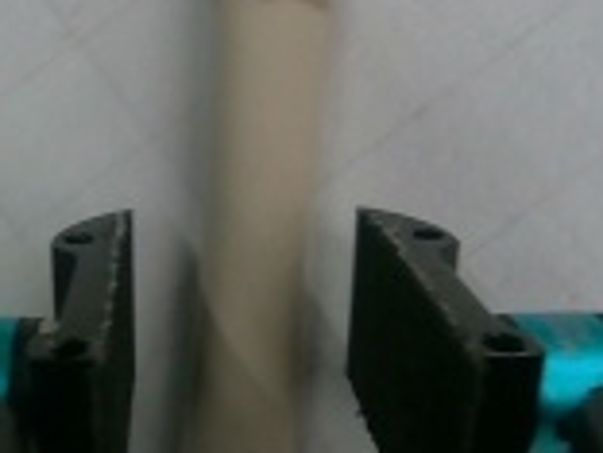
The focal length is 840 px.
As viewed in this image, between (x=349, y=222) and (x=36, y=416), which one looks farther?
(x=349, y=222)

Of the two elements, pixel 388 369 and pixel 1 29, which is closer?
pixel 388 369

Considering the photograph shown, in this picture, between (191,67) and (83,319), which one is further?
(191,67)

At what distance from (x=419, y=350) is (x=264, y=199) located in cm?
3.9

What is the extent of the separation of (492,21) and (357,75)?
2.0 centimetres

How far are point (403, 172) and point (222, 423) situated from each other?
4.1 centimetres

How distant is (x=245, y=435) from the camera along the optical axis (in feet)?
0.34

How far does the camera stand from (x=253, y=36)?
118 mm

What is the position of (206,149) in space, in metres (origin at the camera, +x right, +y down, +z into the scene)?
(-0.013, -0.011, 0.116)

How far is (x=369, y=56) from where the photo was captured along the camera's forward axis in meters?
0.12

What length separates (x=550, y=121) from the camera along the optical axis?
117 millimetres

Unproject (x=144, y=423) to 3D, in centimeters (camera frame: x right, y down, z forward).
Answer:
(-2.0, 2.6, 10.7)

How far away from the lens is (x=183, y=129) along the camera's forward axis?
116 mm

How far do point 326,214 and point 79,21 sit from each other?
0.05 m

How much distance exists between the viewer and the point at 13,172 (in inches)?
4.50

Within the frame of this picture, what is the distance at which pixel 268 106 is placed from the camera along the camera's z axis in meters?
0.12

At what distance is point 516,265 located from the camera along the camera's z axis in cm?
11.2

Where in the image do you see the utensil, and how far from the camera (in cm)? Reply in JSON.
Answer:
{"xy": [268, 118], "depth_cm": 11.6}
